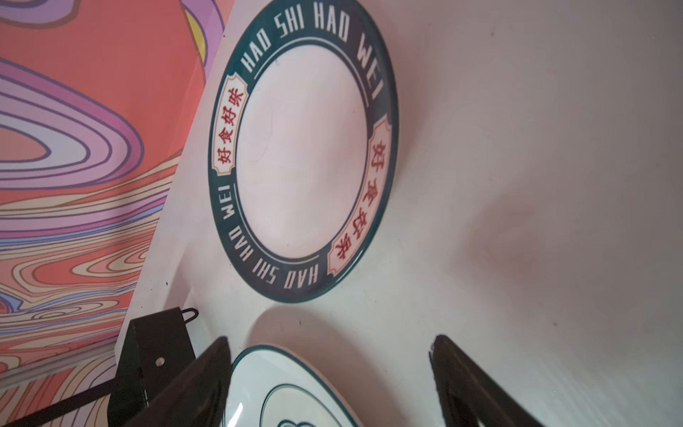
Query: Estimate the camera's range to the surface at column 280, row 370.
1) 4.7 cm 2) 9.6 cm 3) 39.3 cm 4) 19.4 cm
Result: 4)
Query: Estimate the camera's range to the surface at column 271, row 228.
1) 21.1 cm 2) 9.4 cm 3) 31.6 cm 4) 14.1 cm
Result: 1)
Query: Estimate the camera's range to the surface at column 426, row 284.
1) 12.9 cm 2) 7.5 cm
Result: 1)
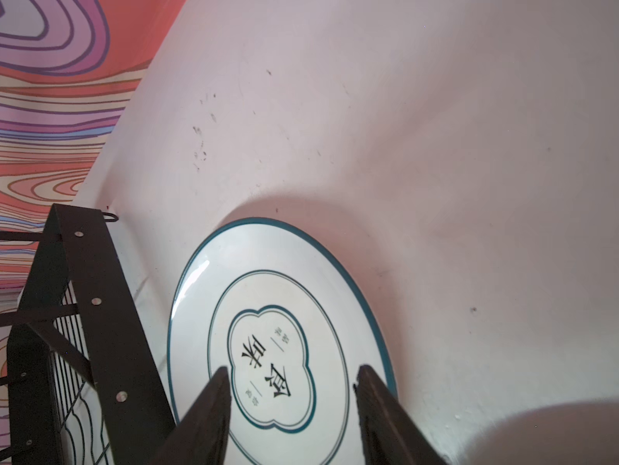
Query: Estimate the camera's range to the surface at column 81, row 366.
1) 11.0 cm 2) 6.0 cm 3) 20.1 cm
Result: 3)
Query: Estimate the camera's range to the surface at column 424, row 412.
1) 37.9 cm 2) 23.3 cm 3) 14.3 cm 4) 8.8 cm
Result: 3)
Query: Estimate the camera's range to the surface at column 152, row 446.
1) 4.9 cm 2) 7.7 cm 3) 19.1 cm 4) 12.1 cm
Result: 3)
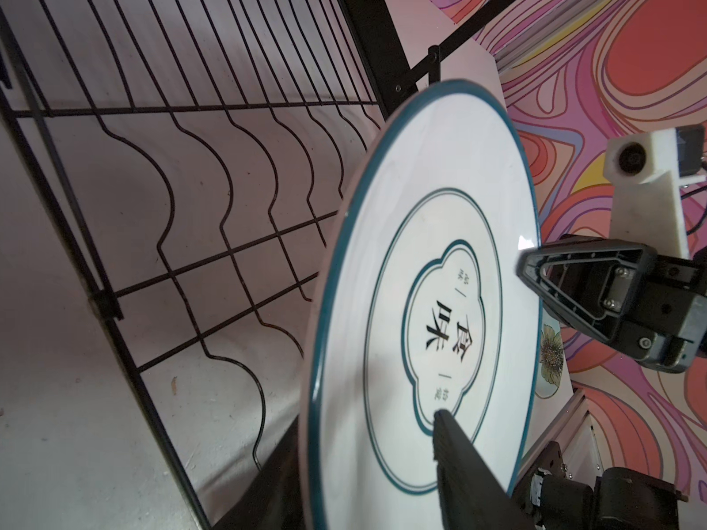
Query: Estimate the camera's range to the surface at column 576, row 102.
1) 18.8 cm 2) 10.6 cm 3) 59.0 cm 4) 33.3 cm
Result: 3)
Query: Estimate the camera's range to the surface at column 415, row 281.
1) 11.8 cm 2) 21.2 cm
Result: 1)
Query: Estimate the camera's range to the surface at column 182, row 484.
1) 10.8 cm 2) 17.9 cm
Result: 2)
